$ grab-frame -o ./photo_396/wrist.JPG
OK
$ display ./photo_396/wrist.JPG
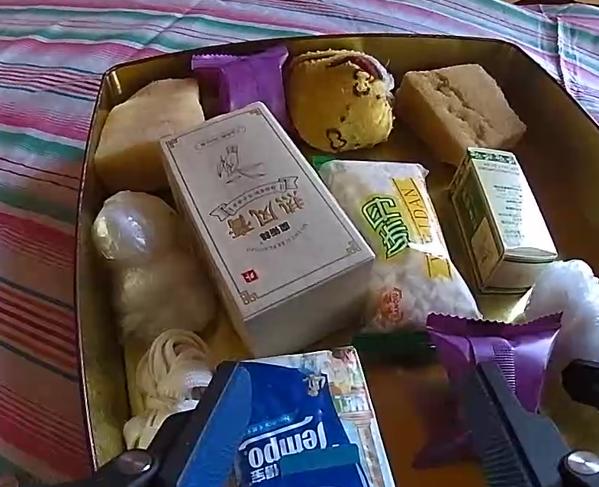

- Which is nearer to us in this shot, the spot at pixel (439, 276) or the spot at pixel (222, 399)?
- the spot at pixel (222, 399)
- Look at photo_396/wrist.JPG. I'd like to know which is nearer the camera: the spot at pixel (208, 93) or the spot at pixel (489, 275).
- the spot at pixel (489, 275)
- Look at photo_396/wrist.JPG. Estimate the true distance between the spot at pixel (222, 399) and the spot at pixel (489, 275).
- 14.8 cm
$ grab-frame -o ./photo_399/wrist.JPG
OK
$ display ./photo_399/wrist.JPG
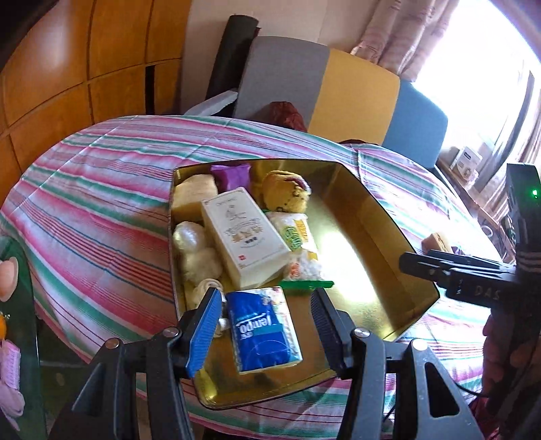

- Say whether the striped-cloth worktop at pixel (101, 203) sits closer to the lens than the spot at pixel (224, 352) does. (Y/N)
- N
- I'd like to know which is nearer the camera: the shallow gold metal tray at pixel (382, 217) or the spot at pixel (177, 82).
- the shallow gold metal tray at pixel (382, 217)
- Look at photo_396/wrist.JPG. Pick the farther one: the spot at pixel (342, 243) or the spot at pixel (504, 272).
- the spot at pixel (504, 272)
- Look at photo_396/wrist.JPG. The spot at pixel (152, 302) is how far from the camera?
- 18.3 cm
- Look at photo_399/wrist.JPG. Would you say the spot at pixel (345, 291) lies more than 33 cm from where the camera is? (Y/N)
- N
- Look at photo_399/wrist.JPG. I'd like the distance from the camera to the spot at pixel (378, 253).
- 28.3 cm
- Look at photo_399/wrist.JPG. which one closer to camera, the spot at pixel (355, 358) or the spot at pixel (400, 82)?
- the spot at pixel (355, 358)
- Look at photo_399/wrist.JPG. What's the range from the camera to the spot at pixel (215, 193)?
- 24.3 cm
